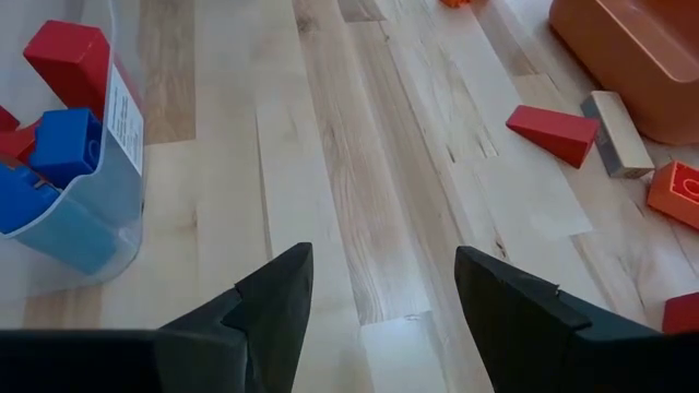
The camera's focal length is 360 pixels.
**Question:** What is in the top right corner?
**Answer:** An orange-brown plastic container

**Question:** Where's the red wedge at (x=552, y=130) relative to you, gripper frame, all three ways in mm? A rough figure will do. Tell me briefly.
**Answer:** The red wedge at (x=552, y=130) is 139 mm right, 11 mm up and 174 mm forward.

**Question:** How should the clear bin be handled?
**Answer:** Grip its rim and keep it upright.

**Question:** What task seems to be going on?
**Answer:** The gripper seems to be sorting toy blocks into containers.

